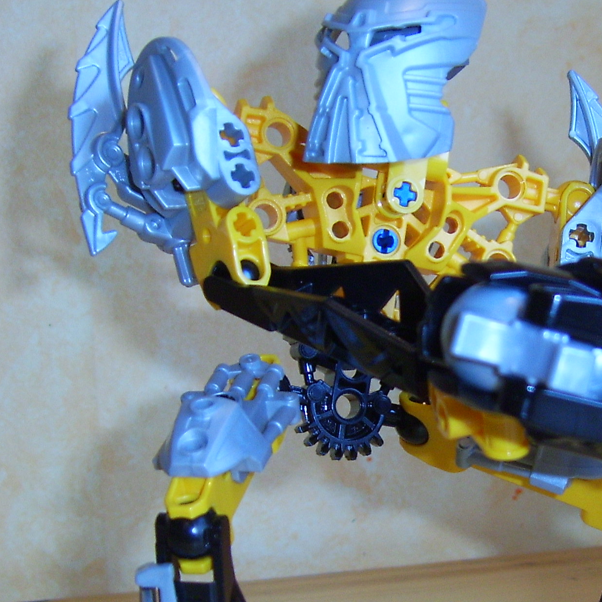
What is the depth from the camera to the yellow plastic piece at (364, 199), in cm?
31.5
